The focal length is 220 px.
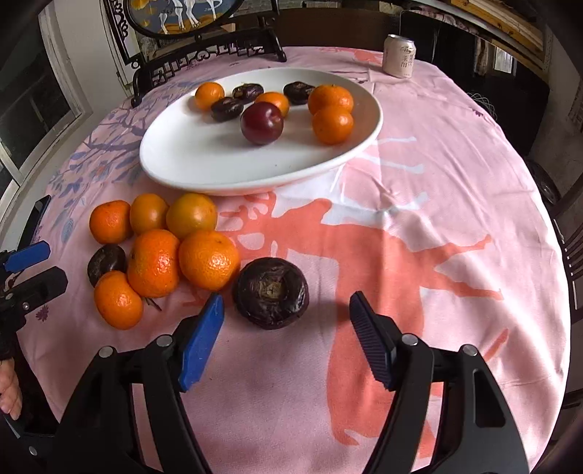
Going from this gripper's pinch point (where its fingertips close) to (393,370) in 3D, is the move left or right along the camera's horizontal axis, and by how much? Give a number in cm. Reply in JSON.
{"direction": "right", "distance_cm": 3.6}

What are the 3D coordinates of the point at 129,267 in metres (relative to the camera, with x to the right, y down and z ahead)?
(-0.098, 0.018, 0.113)

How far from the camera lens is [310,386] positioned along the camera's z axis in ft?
0.33

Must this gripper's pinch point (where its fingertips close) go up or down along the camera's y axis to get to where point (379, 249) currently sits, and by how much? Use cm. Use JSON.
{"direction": "up", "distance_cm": 2.9}

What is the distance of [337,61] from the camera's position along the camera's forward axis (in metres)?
0.36

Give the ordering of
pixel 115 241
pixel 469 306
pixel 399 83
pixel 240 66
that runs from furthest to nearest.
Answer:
1. pixel 240 66
2. pixel 399 83
3. pixel 115 241
4. pixel 469 306

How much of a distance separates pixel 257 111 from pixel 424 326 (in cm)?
20.4

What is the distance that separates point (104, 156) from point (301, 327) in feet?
1.29

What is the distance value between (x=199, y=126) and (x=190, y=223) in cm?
16.9

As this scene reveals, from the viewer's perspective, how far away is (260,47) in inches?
16.12

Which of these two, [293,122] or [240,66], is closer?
[293,122]

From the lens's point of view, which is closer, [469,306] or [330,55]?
[469,306]

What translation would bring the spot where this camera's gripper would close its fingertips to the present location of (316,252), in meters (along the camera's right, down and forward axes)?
(0.017, -0.027, 0.015)

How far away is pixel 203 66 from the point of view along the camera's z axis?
452mm

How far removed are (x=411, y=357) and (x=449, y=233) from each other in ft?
0.39

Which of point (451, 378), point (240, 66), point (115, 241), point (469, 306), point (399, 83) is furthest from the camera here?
point (240, 66)

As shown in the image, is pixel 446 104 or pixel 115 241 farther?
pixel 446 104

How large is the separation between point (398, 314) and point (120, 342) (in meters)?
0.19

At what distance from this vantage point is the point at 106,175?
0.23 m

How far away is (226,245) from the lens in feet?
0.41

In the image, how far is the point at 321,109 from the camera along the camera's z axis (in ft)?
0.56

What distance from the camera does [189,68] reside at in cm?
44.4

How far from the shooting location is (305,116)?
0.22m

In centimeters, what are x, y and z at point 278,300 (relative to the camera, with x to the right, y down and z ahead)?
(-0.5, 3.2, 11.1)

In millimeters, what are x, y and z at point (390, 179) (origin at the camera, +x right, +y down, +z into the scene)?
(85, -49, 169)

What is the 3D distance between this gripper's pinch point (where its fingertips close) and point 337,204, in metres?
0.08

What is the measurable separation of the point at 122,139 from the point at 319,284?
0.39 m
